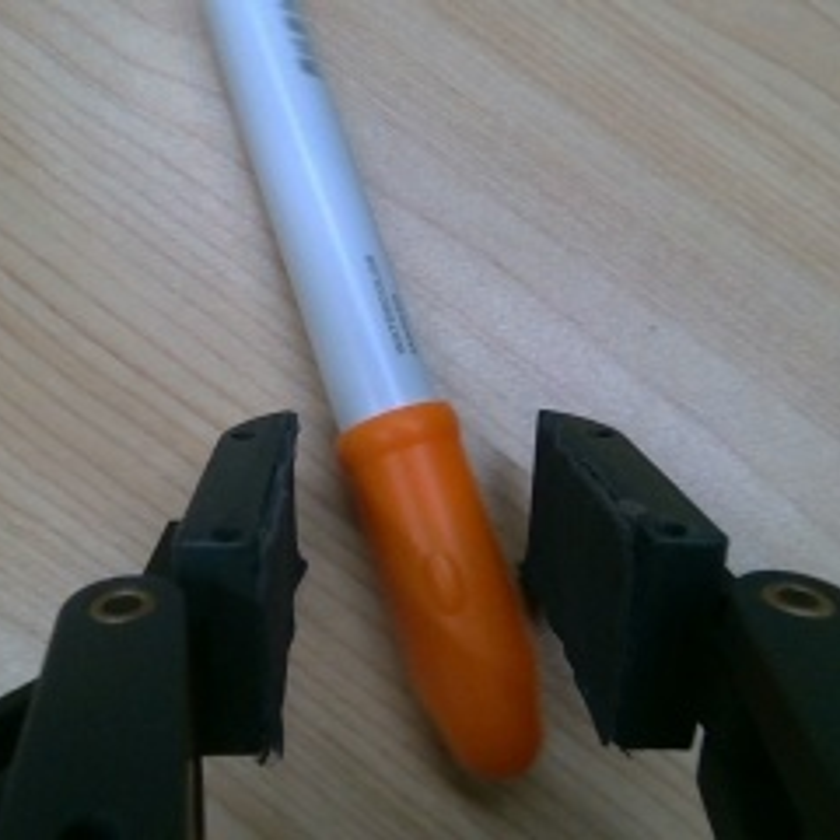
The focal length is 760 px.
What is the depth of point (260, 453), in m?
0.083
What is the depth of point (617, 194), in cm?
12.5
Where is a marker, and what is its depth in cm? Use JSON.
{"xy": [449, 582], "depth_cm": 9.6}
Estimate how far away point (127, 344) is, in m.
0.118
